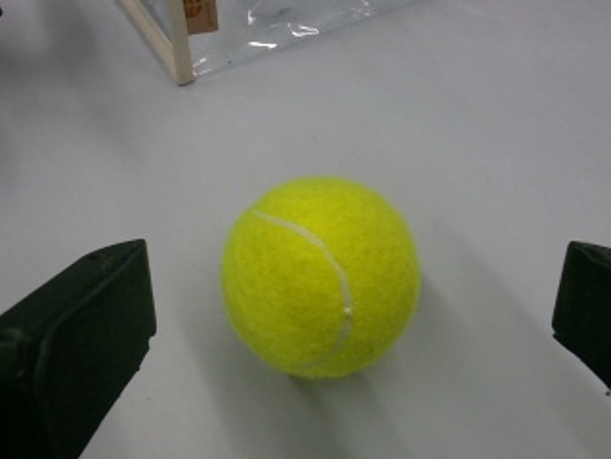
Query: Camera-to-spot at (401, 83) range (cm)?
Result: 24.4 cm.
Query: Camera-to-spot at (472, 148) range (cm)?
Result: 21.5 cm.
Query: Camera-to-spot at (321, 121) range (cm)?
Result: 22.8 cm.
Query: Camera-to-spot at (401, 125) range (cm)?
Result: 22.5 cm.
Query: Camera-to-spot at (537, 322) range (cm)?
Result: 16.4 cm.
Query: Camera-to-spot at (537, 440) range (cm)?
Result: 14.2 cm.
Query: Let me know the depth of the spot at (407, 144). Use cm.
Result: 21.8 cm.
